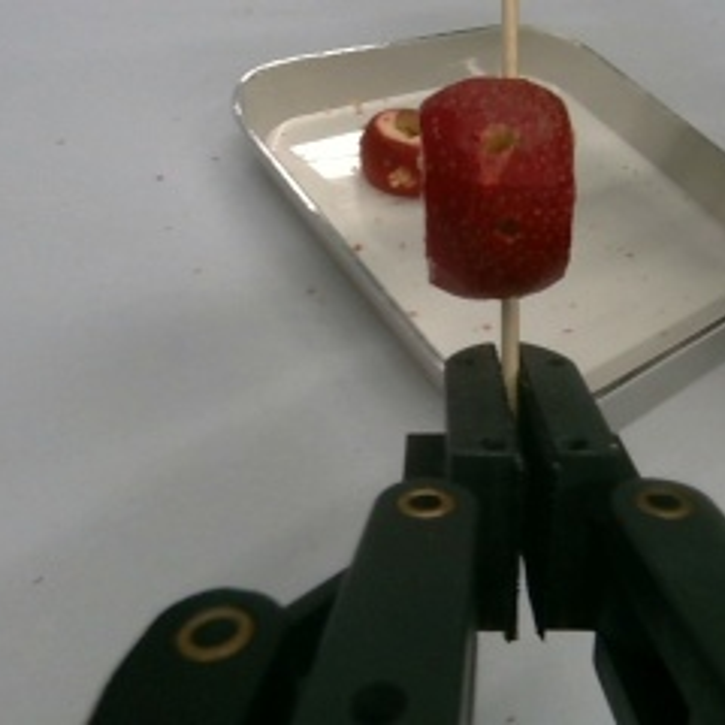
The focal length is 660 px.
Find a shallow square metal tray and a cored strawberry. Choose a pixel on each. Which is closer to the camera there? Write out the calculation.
Shallow square metal tray: at (690, 237), depth ≈ 22.6 cm
Cored strawberry: at (499, 185), depth ≈ 7.2 cm
Comparison: 7.2 < 22.6
Answer: cored strawberry
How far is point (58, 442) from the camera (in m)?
0.14
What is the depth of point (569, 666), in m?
0.13
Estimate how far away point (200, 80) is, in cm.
22.8
